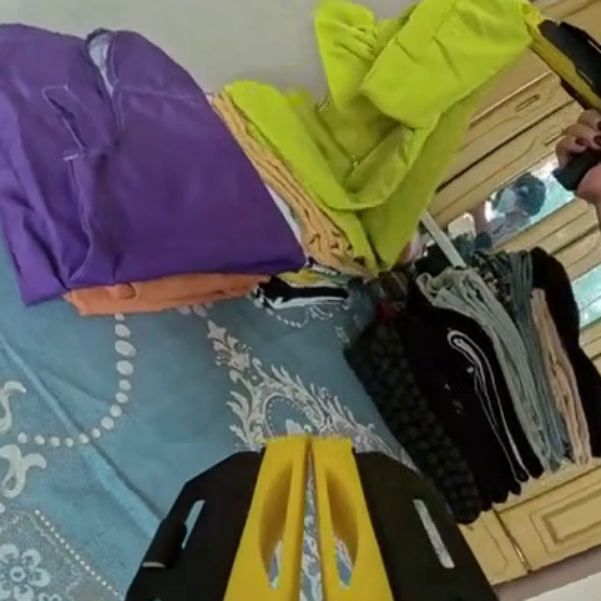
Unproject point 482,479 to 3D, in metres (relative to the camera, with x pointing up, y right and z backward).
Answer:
(-0.336, 0.371, -0.729)

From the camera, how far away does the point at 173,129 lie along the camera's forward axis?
532 mm

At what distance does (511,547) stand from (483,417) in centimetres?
137.8

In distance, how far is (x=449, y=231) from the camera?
152.1 centimetres

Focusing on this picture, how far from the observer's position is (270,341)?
631mm

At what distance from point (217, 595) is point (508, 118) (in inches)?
66.83

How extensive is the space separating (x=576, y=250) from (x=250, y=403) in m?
1.462

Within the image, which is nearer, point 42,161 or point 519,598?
point 42,161

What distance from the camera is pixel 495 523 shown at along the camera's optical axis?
157.6 cm

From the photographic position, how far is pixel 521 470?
2.381 feet

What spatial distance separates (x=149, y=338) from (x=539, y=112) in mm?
1547

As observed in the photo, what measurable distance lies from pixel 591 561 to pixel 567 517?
10.15 inches

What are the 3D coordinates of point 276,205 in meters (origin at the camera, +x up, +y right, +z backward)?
(0.136, -0.033, -0.607)

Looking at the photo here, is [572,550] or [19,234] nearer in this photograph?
[19,234]

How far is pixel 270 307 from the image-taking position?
2.312 feet

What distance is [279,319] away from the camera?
0.699 m

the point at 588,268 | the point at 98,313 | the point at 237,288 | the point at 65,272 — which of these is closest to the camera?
the point at 65,272

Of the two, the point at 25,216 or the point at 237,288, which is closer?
the point at 25,216

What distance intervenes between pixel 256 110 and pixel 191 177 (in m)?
0.290

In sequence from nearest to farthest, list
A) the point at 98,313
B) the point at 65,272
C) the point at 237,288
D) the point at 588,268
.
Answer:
the point at 65,272 < the point at 98,313 < the point at 237,288 < the point at 588,268

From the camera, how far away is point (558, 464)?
2.315ft

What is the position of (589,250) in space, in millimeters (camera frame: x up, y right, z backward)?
(272, 1060, -1380)

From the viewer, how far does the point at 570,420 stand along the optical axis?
2.241 feet
